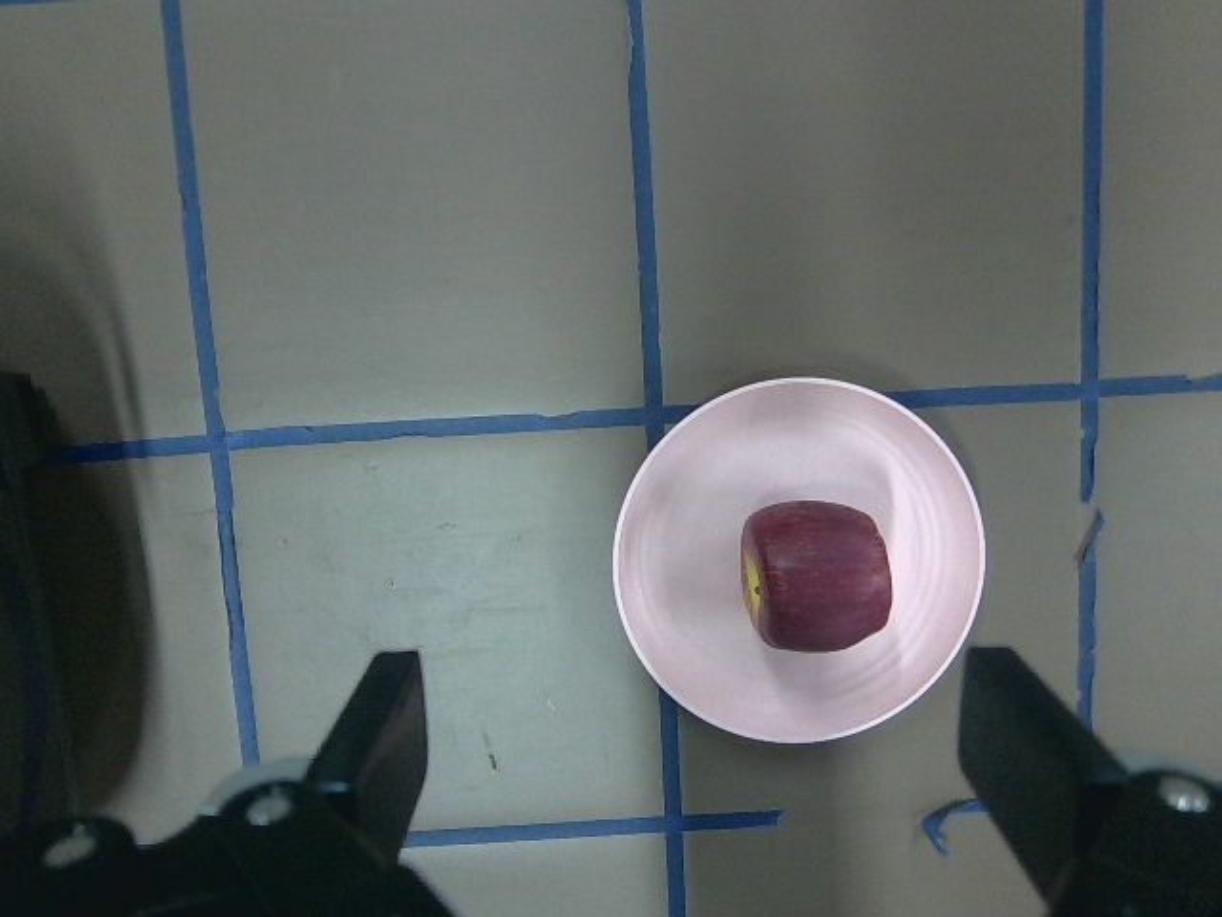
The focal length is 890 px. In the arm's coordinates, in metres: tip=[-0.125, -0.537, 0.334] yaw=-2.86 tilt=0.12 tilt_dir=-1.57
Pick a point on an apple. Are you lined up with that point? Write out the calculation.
Apple: pixel (816, 572)
Where the gripper would land: (644, 475)
Offset right in the image ≈ 0.079 m
Offset up in the image ≈ -0.041 m
Image right, in the arm's axes = (cos(yaw), sin(yaw)) = (cos(-2.86), sin(-2.86)) = (-0.961, -0.278)
Image up, in the arm's axes = (-sin(yaw), cos(yaw)) = (0.278, -0.961)
Move = offset right * image right + offset up * image up = 0.079 * (-0.961, -0.278) + (-0.041) * (0.278, -0.961) = (-0.087, 0.017) m
New position = tip + move = (-0.125, -0.537) + (-0.087, 0.017) = (-0.212, -0.520) m
Distance to move = sqrt((-0.087)^2 + 0.017^2) = 0.089 m
Lined up (within 0.02 m)? 0.089 >= 0.02, so no
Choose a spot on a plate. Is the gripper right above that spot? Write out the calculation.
Plate: pixel (778, 440)
Where the gripper would land: (644, 475)
Offset right in the image ≈ 0.074 m
Offset up in the image ≈ 0.015 m
Image right, in the arm's axes = (cos(yaw), sin(yaw)) = (cos(-2.86), sin(-2.86)) = (-0.961, -0.278)
Image up, in the arm's axes = (-sin(yaw), cos(yaw)) = (0.278, -0.961)
Move = offset right * image right + offset up * image up = 0.074 * (-0.961, -0.278) + 0.015 * (0.278, -0.961) = (-0.067, -0.035) m
New position = tip + move = (-0.125, -0.537) + (-0.067, -0.035) = (-0.192, -0.572) m
Distance to move = sqrt((-0.067)^2 + (-0.035)^2) = 0.076 m
Lined up (within 0.02 m)? 0.076 >= 0.02, so no
